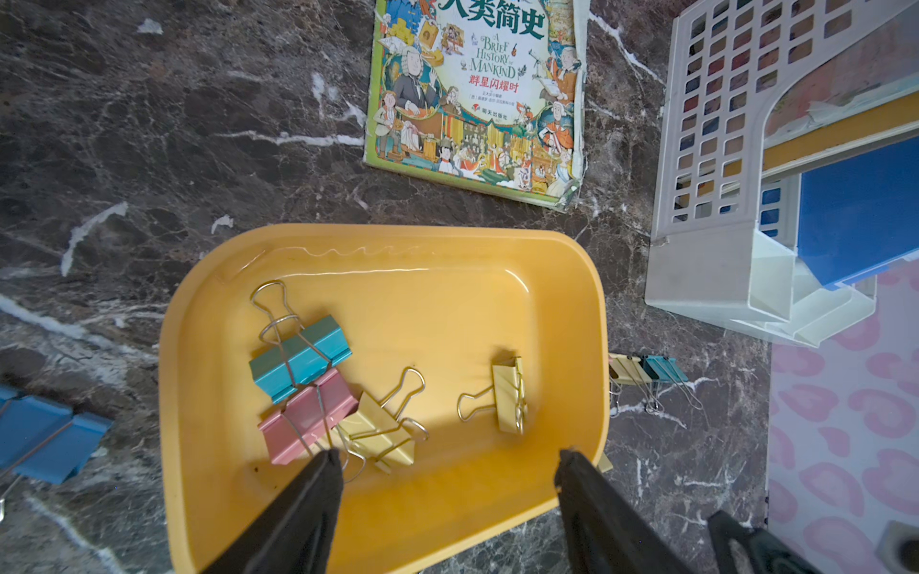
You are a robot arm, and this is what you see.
Distance from the claw tips to the pink clip seen at (304, 415) is estimated at twelve centimetres.
From the end effector fingertips to the teal binder clip seen at (308, 353) it is twelve centimetres.
